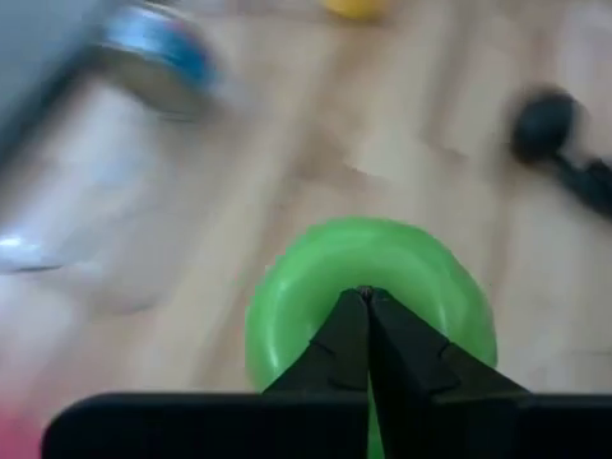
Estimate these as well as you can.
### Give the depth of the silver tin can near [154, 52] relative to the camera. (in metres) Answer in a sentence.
Along the camera's viewing axis, the silver tin can near [154, 52] is 0.293 m out.

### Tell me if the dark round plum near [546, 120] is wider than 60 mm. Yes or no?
No.

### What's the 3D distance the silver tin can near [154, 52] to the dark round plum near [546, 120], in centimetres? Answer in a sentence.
The segment joining the silver tin can near [154, 52] and the dark round plum near [546, 120] has a length of 28.8 cm.

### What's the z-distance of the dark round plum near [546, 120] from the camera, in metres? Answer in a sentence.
Looking through the camera, the dark round plum near [546, 120] is about 0.301 m away.

